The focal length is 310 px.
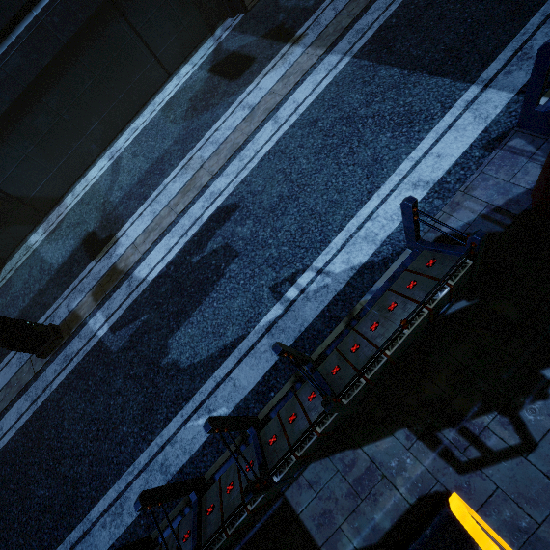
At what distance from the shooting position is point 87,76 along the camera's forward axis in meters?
9.08

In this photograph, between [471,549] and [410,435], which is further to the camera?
[410,435]

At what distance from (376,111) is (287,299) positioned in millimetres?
4047

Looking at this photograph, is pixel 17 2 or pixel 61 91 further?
pixel 61 91

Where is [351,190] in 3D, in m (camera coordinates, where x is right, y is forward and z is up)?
(1.38, 5.51, 1.50)

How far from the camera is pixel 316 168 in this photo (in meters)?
6.08

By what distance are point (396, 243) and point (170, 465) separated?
5.06 metres

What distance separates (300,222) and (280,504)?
4395 mm

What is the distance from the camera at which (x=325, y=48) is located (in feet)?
24.2

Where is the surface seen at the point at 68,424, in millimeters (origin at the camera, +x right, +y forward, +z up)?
(-4171, 6329, -3029)

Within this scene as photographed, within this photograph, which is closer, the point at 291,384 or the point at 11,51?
the point at 291,384

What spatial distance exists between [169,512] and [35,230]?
9.74 meters

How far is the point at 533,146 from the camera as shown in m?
4.41

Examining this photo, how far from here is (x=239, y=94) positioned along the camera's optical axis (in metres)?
8.24

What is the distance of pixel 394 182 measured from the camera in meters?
5.19

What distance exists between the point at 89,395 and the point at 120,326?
1461 millimetres

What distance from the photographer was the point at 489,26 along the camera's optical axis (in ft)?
18.3

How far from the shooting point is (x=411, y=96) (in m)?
5.74

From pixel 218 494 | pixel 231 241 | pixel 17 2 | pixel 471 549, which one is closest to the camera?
pixel 471 549

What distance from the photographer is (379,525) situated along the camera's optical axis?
3488 millimetres

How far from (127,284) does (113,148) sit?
215 inches

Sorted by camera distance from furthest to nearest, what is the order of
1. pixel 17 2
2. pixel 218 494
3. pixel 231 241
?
pixel 17 2, pixel 231 241, pixel 218 494

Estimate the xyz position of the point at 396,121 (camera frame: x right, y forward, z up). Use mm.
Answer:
(2239, 5678, 2818)
